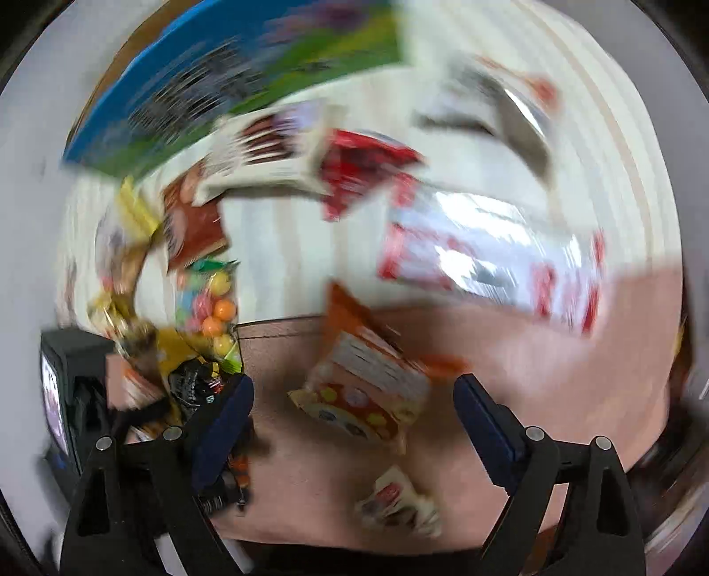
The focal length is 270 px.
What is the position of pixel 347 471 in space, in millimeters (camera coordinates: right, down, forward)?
(-6, 127, 176)

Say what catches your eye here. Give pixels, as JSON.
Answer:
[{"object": "orange packet", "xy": [368, 390]}]

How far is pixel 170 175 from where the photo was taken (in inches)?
8.30

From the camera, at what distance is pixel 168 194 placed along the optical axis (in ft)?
0.688

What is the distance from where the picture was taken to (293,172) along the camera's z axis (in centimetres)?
16.5

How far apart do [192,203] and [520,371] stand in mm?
283

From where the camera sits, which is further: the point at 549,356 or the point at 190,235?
the point at 190,235

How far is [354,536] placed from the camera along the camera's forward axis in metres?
0.177

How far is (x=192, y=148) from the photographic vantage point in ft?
0.663

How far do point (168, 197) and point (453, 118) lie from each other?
261 mm

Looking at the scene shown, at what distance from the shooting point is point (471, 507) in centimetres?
15.2

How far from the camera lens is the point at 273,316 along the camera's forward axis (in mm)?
187

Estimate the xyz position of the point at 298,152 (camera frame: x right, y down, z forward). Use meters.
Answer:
(-0.040, -0.103, 0.164)

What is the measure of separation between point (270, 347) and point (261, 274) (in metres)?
0.053

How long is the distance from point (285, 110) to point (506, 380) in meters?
0.238

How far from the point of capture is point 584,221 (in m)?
0.122
